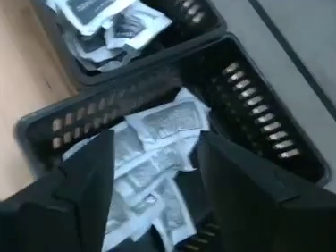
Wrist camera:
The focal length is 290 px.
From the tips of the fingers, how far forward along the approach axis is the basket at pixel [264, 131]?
Something like 83 mm.
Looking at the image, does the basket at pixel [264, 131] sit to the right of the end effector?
Yes
